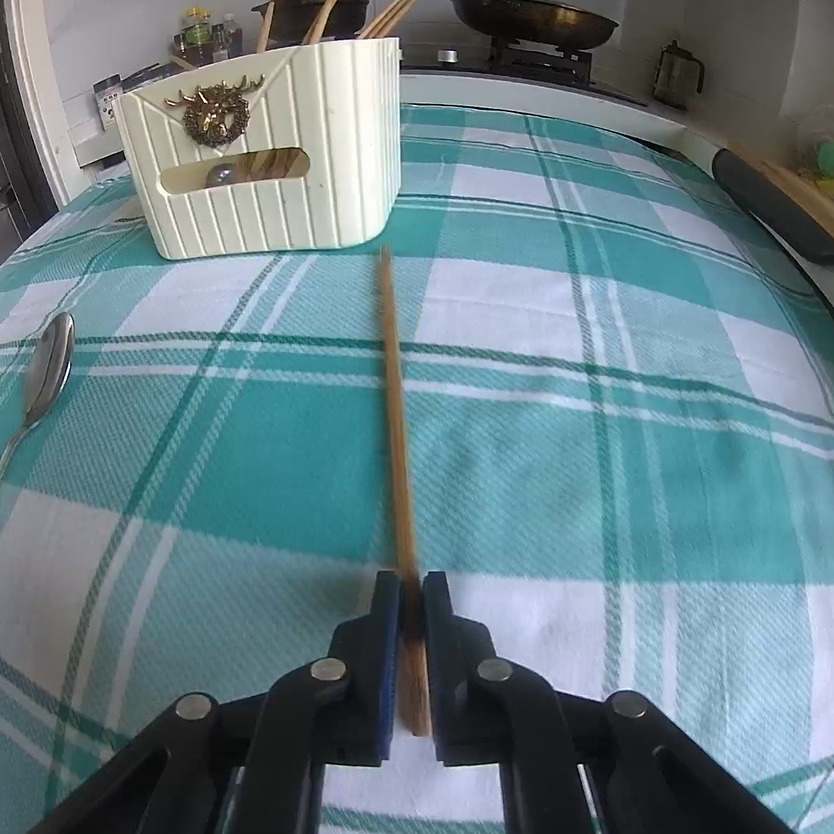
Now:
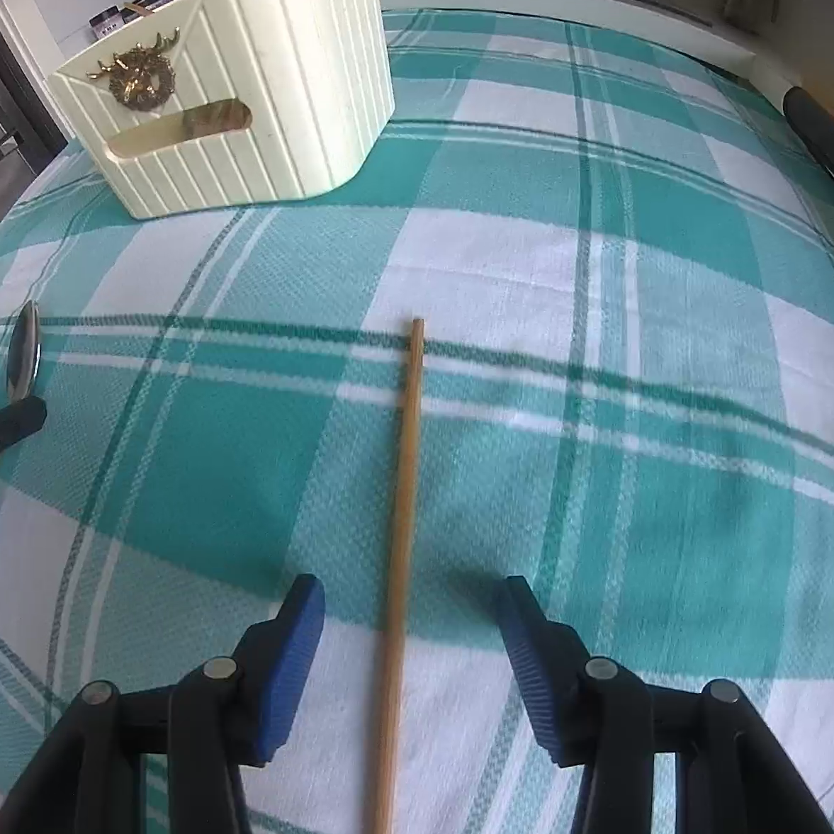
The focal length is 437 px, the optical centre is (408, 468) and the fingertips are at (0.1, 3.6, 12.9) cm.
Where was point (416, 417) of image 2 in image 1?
[477, 402]
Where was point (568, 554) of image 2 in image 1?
[621, 495]
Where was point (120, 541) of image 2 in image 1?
[176, 527]
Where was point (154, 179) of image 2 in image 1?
[199, 219]
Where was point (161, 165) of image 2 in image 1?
[209, 204]
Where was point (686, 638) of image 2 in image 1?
[730, 554]
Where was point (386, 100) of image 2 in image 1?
[398, 176]
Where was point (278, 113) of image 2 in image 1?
[332, 166]
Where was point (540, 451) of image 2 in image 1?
[580, 423]
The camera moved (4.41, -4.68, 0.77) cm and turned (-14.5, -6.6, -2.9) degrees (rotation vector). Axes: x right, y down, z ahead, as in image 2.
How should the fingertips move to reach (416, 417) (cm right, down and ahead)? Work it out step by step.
Same point in image 1: (477, 402)
Lens distortion: small
Corrected for the turn = (477, 402) rotated by (14.5, 6.6, 2.9) degrees = (544, 284)
Parallax in y = 284 − 417 = -133 px
Pixels from centre = 284 − 468 = -184 px
Depth = (focal length × move down − pixels from centre × move ahead) / parallax = (437 × (-4.68) − (-184) × 0.77) / (-133) = (-2045.16 − (-141.68)) / (-133) = -1903.48 / (-133) = 14.3 cm
Right of the camera = (x − centre x) × depth / focal length = (416 − 408) × 14.3 / 437 = 0.3 cm
Down from the camera = (y − centre y) × depth / focal length = (417 − 468) × 14.3 / 437 = -1.7 cm
Offset = (right, down, depth) − fingertips = (0.3, -1.7, 14.3) − (0.1, 3.6, 12.9) = (0.2, -5.3, 1.4) cm
Between the fingers? no
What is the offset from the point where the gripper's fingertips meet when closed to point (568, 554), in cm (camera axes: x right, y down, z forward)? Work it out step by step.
Same point in image 1: (621, 495)
Lens distortion: noticeable, but triangulation still works here
Corrected for the turn = (621, 495) rotated by (14.5, 6.6, 2.9) degrees = (692, 394)
Parallax in y = 394 − 554 = -160 px
Pixels from centre = 394 − 468 = -74 px
Depth = (focal length × move down − pixels from centre × move ahead) / parallax = (437 × (-4.68) − (-74) × 0.77) / (-160) = (-2045.16 − (-56.98)) / (-160) = -1988.18 / (-160) = 12.4 cm
Right of the camera ≈ 4.8 cm
Down from the camera ≈ 2.6 cm
Offset = (right, down, depth) − fingertips = (4.8, 2.6, 12.4) − (0.1, 3.6, 12.9) = (4.7, -1.0, -0.5) cm
Between the fingers? maybe
